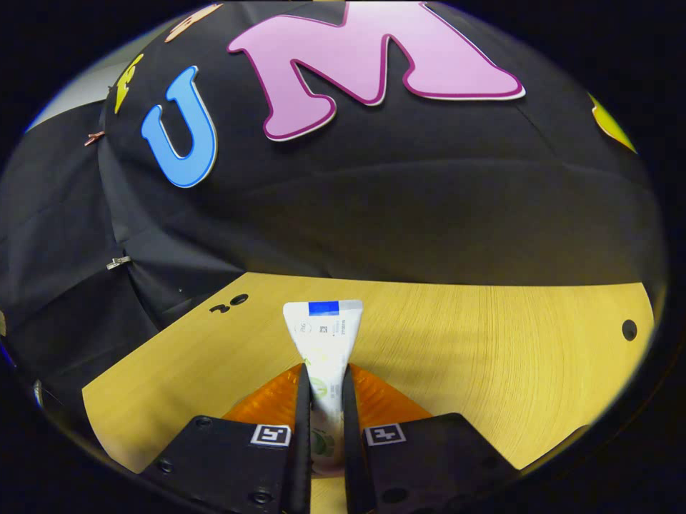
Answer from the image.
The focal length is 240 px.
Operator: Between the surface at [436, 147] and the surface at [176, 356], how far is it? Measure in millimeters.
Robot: 614 mm
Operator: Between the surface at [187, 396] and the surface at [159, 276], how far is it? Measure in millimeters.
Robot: 676 mm
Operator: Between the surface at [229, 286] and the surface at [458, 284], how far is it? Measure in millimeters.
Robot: 604 mm
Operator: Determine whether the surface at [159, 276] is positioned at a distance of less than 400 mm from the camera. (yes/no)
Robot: No
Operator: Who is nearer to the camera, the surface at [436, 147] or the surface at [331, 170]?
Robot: The surface at [436, 147]
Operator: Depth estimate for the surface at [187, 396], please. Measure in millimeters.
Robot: 236 mm
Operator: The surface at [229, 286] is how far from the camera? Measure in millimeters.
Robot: 627 mm
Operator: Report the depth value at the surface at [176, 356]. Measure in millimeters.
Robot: 346 mm
